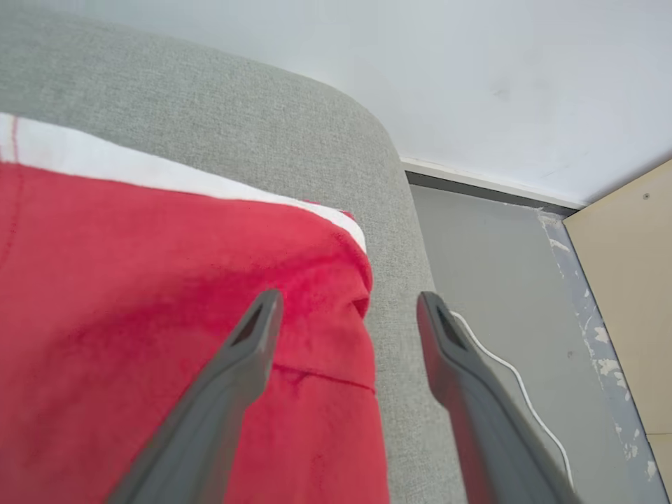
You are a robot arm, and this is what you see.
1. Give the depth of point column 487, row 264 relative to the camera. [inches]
about 29.8 inches
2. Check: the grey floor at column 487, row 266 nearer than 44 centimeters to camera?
no
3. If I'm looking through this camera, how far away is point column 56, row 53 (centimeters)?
about 21.0 centimeters
